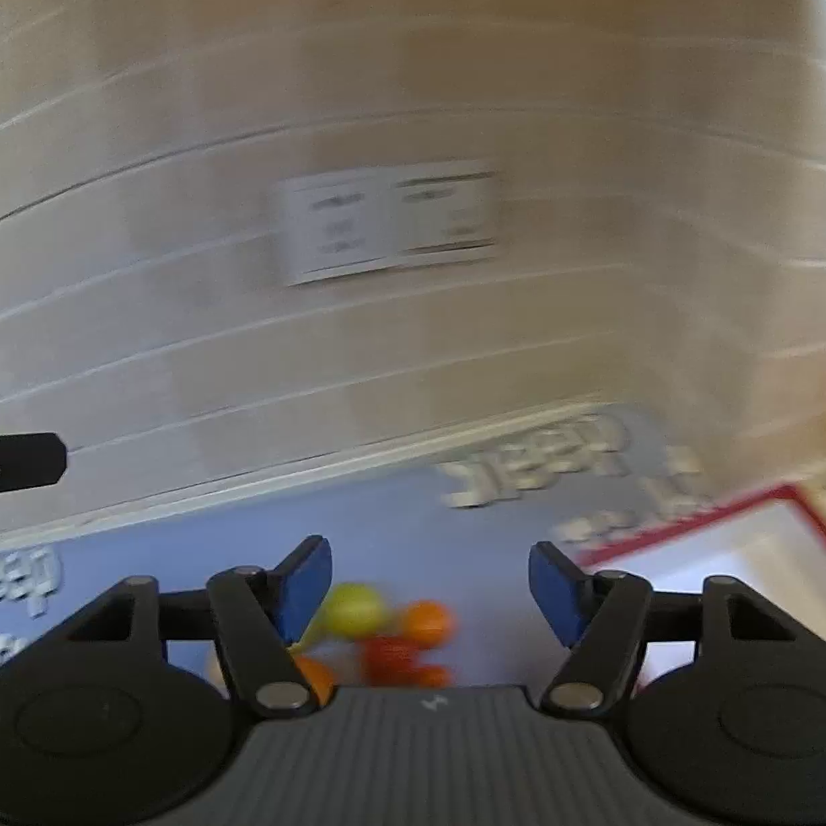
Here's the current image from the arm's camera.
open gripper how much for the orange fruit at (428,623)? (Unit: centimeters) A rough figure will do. 4 centimeters
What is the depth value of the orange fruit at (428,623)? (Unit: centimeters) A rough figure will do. 35 centimeters
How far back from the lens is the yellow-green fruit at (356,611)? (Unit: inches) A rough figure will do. 14 inches
